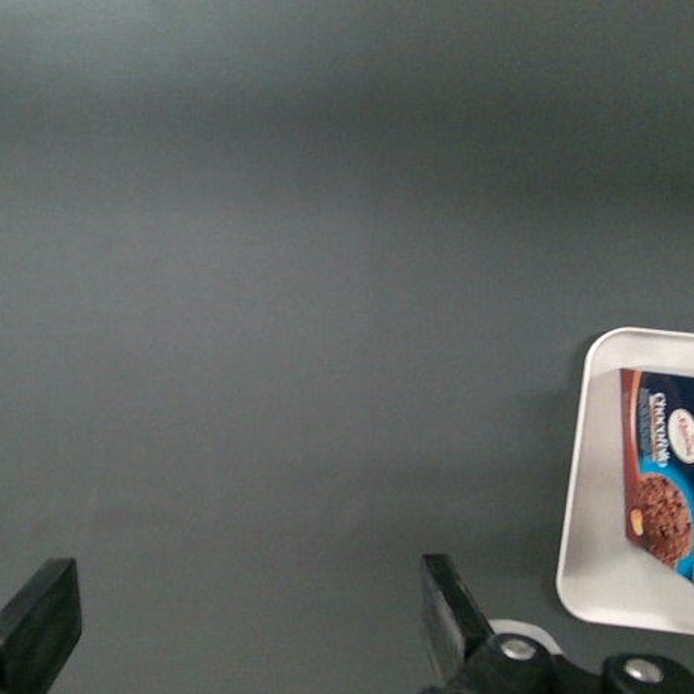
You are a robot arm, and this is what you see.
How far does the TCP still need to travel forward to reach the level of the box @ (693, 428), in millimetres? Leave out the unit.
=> 250
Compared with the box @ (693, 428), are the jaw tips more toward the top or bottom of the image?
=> bottom
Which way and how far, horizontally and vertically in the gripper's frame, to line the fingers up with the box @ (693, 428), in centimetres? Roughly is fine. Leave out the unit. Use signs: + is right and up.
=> [+31, -3]
